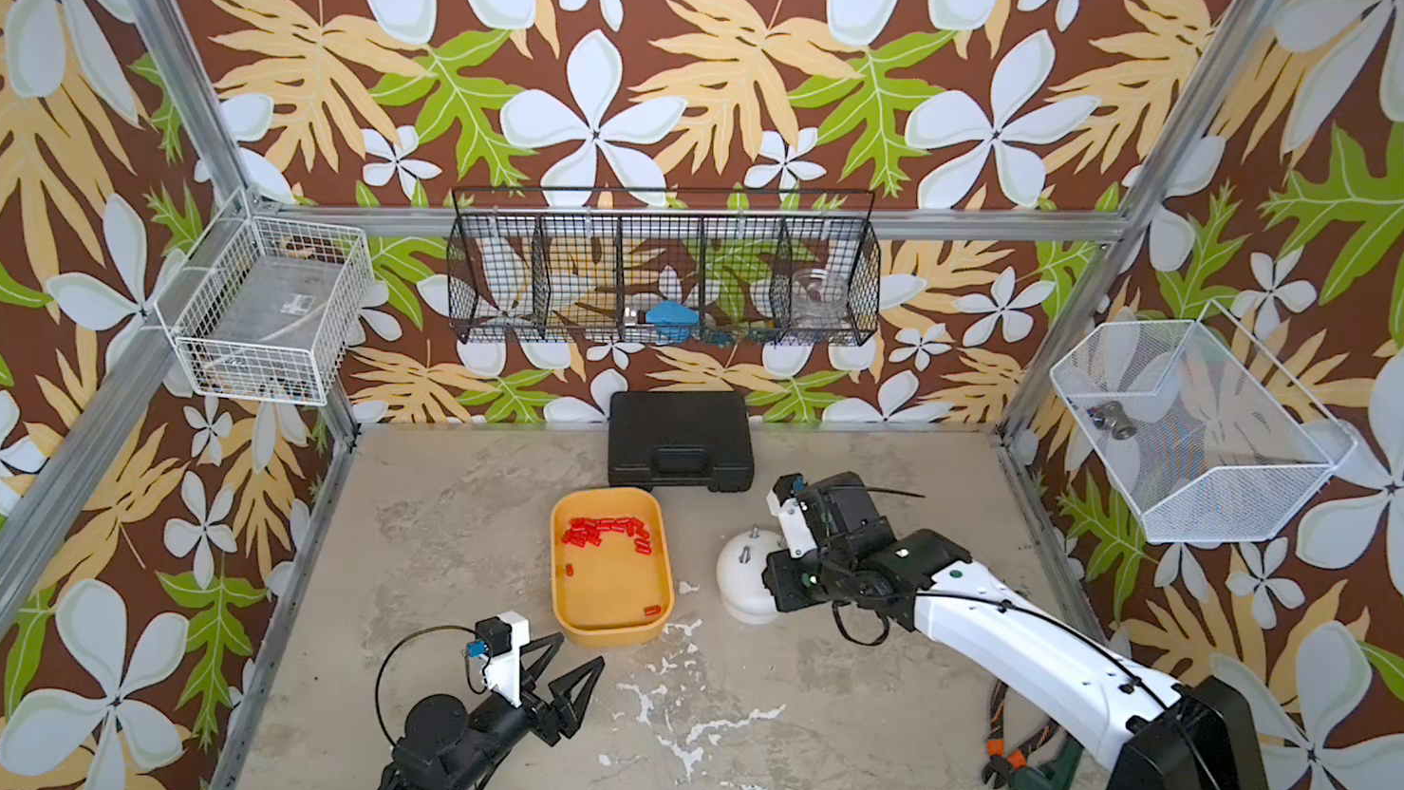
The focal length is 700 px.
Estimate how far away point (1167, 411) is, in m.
0.90
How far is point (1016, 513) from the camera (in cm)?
113.2
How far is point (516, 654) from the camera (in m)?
0.71
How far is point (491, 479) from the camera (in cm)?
115.7
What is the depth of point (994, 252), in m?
1.01
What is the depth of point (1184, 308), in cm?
87.4
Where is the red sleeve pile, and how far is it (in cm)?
(587, 530), 108.1 cm
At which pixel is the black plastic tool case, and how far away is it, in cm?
(657, 437), 116.2 cm
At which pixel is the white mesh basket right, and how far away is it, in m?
(1207, 437), 0.829 m
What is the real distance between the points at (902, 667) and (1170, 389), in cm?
49.6
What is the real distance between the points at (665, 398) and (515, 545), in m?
0.36
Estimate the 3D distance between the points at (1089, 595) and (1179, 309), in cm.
43.8
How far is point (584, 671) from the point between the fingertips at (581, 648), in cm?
5.4
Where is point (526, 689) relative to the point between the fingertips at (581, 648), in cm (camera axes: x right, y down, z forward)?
-5.2, 2.9, -6.6
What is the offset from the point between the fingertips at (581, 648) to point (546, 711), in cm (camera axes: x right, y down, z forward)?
-2.8, 4.5, -8.9
